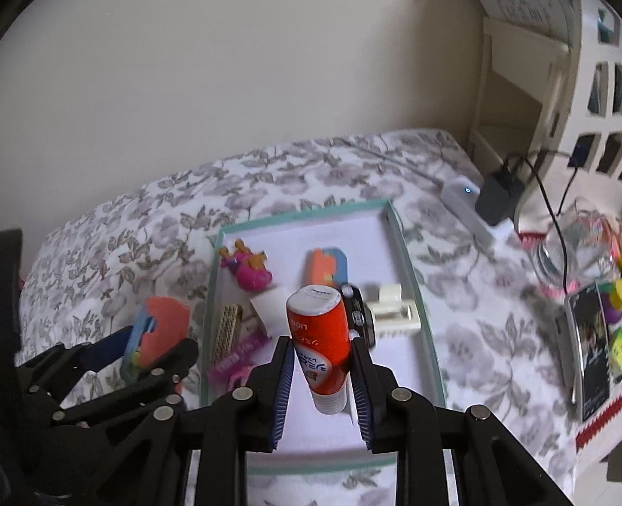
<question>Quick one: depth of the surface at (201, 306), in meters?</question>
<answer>0.317</answer>
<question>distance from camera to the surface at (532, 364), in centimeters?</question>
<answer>19.8</answer>
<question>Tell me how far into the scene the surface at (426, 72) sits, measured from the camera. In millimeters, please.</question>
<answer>401</answer>
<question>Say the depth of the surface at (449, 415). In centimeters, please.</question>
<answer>6.4</answer>
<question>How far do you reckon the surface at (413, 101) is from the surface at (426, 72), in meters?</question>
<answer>0.075</answer>
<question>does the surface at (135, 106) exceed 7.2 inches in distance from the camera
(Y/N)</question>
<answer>Y</answer>
